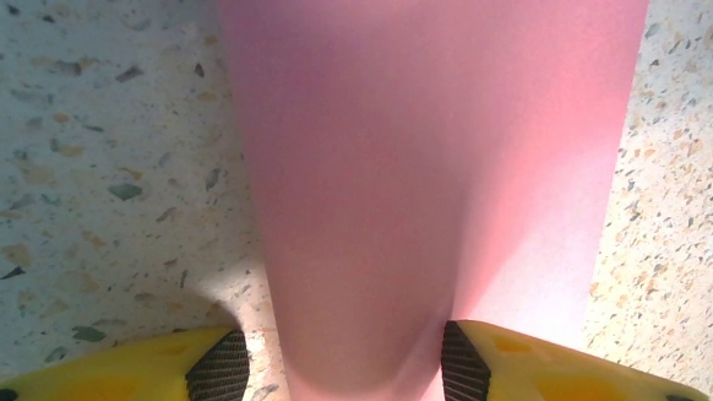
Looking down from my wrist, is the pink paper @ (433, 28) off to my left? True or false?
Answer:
False.
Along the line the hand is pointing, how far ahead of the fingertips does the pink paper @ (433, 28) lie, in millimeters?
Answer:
Roughly 10 mm.
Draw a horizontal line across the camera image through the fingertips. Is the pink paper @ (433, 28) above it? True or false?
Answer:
True.
